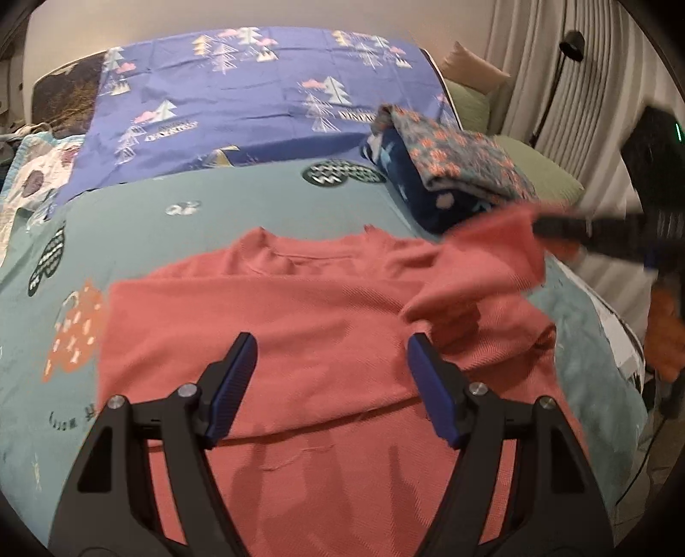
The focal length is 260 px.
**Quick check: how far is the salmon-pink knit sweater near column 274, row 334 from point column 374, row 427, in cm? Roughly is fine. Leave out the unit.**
9

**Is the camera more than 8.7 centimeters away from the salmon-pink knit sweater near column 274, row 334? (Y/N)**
Y

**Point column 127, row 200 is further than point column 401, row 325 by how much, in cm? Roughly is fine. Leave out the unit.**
12

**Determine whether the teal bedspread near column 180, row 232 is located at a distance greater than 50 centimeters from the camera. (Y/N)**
N

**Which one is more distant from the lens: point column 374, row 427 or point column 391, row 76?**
point column 391, row 76

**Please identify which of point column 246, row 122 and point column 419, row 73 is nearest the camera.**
point column 246, row 122

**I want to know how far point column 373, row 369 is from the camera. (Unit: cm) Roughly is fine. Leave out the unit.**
17

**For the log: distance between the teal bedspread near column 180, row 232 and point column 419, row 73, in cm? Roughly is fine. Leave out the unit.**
123

